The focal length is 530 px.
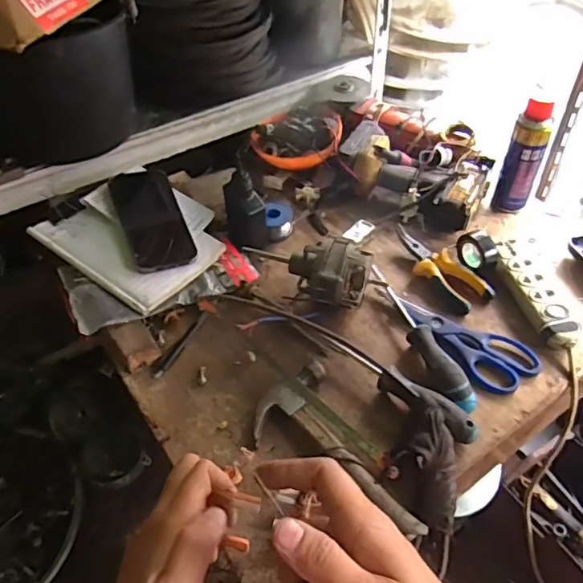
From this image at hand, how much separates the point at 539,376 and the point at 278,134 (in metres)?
0.514

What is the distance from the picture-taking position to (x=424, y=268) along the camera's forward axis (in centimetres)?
69.3

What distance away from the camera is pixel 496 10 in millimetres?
1052

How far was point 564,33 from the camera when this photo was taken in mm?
1023

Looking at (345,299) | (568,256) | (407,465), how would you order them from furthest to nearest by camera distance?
(568,256)
(345,299)
(407,465)

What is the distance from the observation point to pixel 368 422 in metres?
0.564

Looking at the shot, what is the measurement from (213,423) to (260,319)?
0.138 m

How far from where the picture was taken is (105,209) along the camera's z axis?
707 millimetres

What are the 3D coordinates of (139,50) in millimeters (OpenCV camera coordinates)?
(-224, -354, 780)

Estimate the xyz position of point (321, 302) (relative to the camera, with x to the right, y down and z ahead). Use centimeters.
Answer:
(3.7, 1.3, 65.8)

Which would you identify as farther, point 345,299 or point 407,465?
point 345,299

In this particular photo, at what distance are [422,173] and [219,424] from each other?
1.529 ft

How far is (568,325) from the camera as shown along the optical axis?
608 millimetres

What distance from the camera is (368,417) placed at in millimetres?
568

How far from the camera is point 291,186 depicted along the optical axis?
0.842 metres

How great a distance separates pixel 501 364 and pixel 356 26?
30.53 inches

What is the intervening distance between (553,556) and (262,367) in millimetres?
445

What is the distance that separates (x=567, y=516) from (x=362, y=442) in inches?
15.39

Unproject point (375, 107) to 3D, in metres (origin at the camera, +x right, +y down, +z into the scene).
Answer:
(0.141, -0.310, 0.890)

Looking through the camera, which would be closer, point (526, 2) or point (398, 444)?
point (398, 444)

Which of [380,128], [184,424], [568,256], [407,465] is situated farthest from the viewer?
[380,128]

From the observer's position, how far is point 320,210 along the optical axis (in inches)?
31.87

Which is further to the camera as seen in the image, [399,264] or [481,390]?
[399,264]
